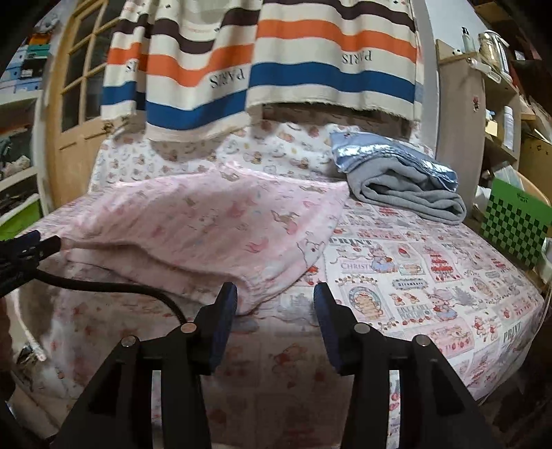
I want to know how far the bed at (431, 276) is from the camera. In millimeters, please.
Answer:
around 180mm
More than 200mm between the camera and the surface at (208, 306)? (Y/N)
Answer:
N
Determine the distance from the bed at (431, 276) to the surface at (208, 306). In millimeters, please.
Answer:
around 215mm
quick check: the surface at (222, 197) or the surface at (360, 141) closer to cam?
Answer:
the surface at (222, 197)
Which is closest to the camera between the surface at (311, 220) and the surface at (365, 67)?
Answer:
the surface at (311, 220)
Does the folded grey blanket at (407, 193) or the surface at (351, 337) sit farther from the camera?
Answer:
the folded grey blanket at (407, 193)
